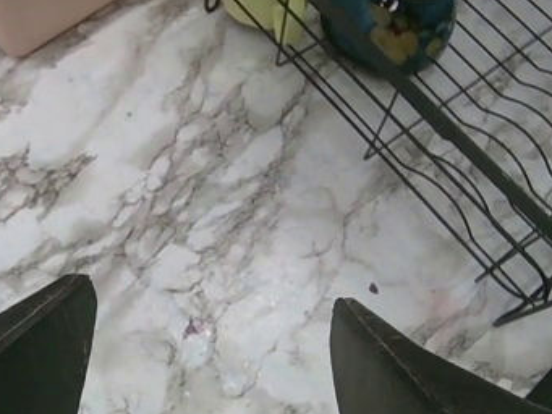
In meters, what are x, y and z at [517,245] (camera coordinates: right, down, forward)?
(0.196, 0.032, 0.535)

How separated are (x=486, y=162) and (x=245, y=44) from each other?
282 millimetres

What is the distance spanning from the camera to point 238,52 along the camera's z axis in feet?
1.964

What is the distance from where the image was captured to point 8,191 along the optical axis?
0.503 m

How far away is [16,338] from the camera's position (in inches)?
4.09

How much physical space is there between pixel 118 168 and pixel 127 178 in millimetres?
11

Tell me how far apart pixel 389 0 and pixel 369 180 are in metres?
0.149

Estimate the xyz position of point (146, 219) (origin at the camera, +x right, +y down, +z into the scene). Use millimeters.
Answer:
(-106, 10, 513)

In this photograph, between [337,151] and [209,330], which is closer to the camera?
[209,330]

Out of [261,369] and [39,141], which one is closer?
[261,369]

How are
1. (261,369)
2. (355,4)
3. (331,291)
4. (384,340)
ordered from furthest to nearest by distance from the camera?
(355,4) → (331,291) → (261,369) → (384,340)

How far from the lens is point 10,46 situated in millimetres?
532

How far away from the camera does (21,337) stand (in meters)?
0.105

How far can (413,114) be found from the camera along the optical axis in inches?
23.66

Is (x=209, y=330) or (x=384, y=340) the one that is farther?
(x=209, y=330)

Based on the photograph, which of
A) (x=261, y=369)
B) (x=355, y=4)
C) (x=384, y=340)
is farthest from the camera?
(x=355, y=4)

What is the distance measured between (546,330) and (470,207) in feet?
0.389

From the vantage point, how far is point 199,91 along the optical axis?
0.573 m

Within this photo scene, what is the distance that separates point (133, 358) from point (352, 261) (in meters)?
0.193

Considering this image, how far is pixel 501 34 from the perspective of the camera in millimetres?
658

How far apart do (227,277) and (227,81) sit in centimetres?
18.8

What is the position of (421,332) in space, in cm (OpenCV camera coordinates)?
(11.5, 10.0, 51.3)

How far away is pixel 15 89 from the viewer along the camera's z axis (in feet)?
1.783
